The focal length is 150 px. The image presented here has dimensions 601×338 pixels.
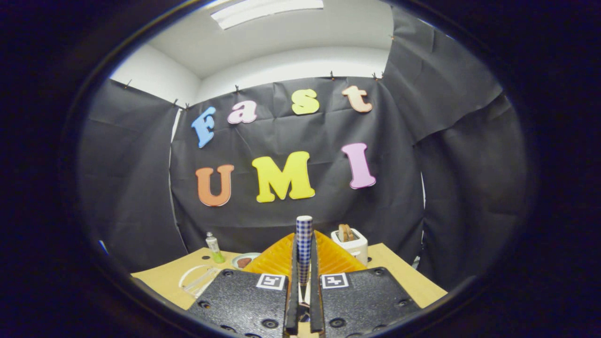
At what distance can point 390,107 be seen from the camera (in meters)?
0.899

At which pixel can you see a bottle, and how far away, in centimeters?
[214,248], 57.1 centimeters

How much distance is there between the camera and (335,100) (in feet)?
3.155

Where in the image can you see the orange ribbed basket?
[328,255]

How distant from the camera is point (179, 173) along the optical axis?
85.0 centimetres

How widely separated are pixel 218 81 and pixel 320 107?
1.268m

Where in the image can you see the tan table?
(399, 272)

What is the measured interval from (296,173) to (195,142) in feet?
2.749

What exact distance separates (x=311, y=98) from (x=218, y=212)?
1091 mm

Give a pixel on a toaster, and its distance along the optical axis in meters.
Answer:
[353, 244], 0.484 meters

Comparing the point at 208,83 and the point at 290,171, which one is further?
the point at 208,83

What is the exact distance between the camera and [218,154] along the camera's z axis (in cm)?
89.7

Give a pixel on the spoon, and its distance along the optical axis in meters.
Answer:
(304, 247), 0.108 meters

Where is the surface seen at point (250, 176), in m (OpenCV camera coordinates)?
(-0.329, 0.023, 0.874)

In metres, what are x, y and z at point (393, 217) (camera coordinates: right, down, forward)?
(0.561, 0.324, 0.799)

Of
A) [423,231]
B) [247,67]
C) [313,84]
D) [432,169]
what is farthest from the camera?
[247,67]

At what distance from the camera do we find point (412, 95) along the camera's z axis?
0.618 metres

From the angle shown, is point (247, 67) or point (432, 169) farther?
point (247, 67)

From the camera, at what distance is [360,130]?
2.993 ft

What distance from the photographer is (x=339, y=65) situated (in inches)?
40.71

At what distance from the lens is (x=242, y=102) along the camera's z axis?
0.963m

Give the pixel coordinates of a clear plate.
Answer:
(199, 277)

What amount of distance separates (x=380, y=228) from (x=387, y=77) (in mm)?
1267
